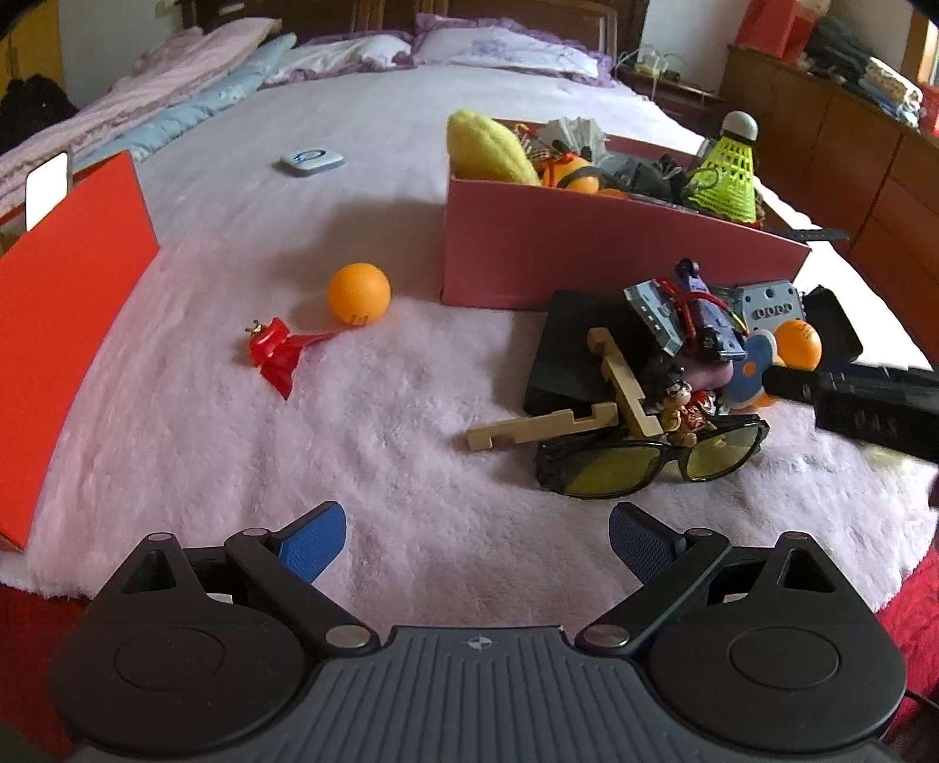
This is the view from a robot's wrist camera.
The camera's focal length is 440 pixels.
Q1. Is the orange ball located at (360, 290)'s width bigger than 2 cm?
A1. Yes.

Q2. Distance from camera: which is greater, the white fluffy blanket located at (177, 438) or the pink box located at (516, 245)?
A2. pink box

